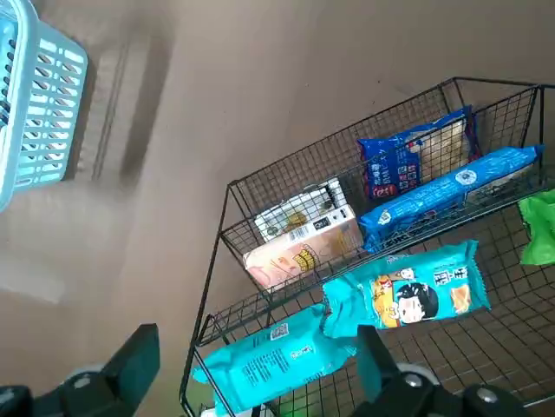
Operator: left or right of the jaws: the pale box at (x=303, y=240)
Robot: right
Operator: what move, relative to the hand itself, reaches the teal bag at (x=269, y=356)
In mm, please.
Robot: 1 millimetre to the right, then 69 millimetres down, then 93 millimetres forward
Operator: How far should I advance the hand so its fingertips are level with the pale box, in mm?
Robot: 269 millimetres
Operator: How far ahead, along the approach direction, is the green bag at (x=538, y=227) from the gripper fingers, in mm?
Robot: 86 millimetres
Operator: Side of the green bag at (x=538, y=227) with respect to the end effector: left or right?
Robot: right
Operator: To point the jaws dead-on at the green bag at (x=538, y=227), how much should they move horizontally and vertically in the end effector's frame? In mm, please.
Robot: 193 millimetres right, then 33 millimetres up
